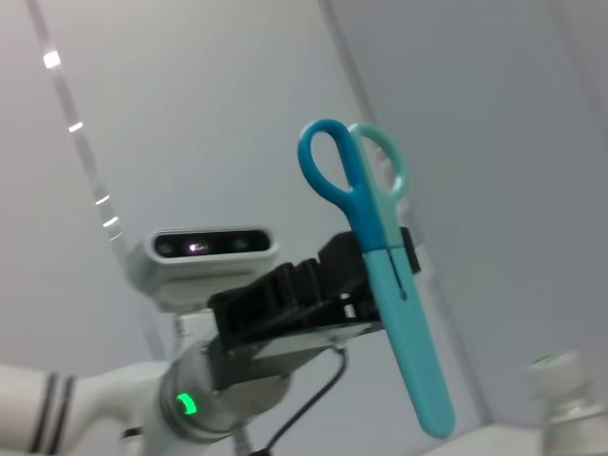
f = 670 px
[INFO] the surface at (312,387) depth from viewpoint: 0.91 m.
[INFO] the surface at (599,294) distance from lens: 0.70 m.
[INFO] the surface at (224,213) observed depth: 0.93 m.
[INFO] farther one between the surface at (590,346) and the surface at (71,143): The surface at (71,143).
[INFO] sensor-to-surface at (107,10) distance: 0.94 m.
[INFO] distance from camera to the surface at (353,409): 0.92 m.
